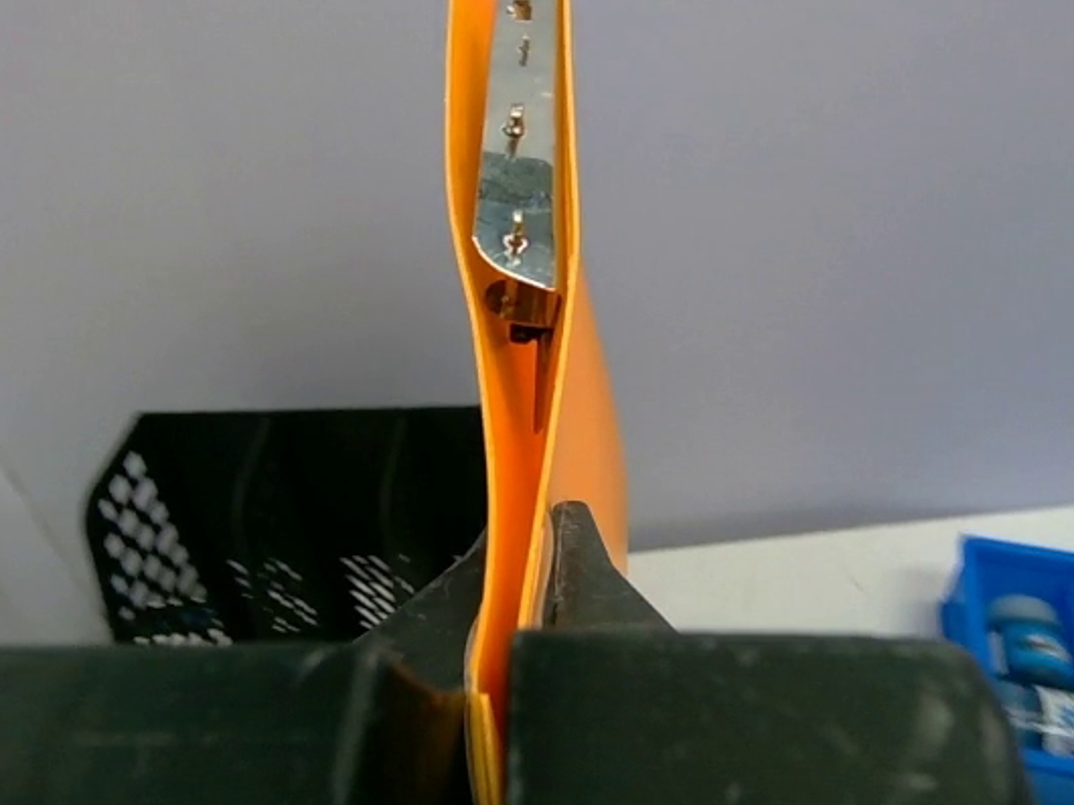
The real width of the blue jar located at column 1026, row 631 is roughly 54 mm.
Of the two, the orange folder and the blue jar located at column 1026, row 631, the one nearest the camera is the orange folder.
